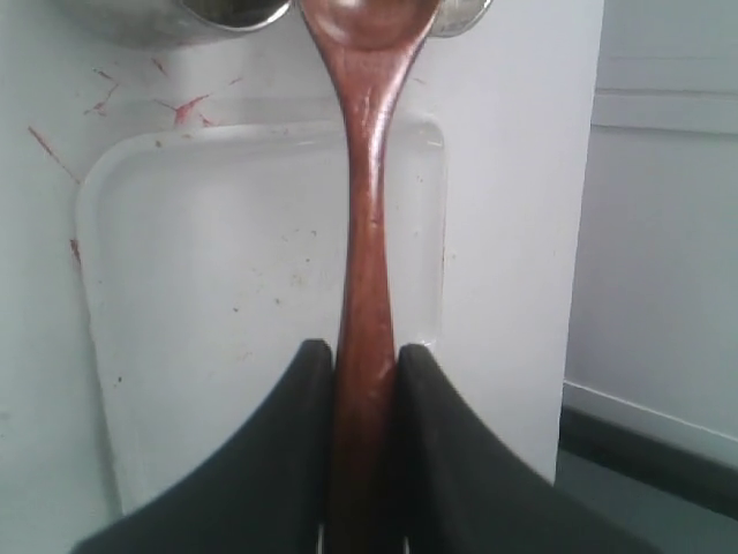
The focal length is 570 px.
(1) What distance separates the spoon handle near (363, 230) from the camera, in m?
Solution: 0.115
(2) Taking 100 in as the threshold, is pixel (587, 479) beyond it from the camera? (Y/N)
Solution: N
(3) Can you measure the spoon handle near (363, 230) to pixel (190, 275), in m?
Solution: 0.174
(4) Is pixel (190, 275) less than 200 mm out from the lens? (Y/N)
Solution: N
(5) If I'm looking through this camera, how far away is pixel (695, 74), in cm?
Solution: 84.9
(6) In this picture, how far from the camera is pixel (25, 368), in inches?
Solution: 8.6
